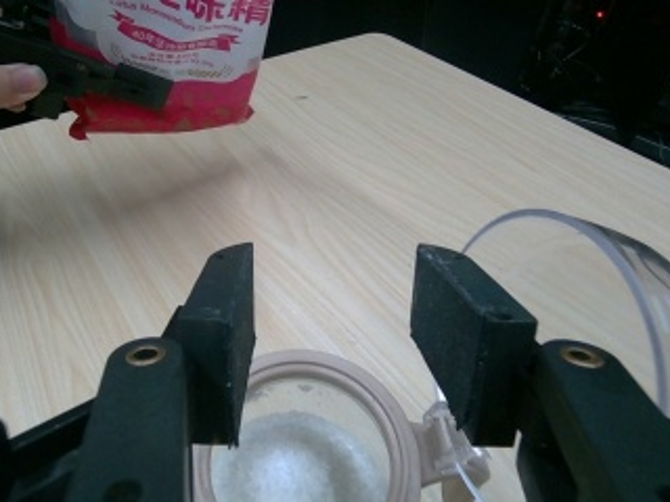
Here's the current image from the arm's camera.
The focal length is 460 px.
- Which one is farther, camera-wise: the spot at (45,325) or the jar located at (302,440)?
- The spot at (45,325) is further away.
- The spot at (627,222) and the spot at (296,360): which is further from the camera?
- It's the spot at (627,222).
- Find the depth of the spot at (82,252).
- The depth is 0.324 m.
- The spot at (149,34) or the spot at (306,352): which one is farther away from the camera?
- The spot at (149,34) lies farther out.
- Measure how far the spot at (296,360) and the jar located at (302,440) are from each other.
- It's about 0.029 m.
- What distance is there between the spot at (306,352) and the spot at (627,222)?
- roughly 0.345 m
